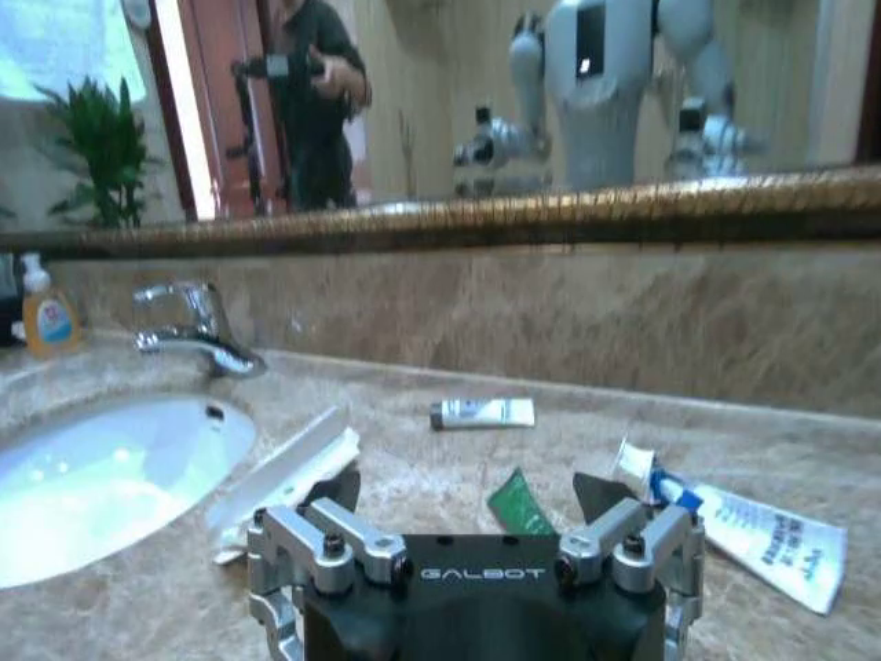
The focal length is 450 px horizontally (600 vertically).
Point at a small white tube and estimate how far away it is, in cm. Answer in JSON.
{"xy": [481, 412], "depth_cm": 49.8}
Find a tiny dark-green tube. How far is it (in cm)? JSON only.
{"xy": [521, 501], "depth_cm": 36.4}
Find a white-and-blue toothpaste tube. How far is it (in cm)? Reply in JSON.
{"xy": [745, 521], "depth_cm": 32.2}
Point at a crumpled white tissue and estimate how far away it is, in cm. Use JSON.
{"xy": [285, 477], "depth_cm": 42.0}
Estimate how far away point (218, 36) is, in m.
1.65
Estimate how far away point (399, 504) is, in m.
0.41
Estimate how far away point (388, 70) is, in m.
2.06
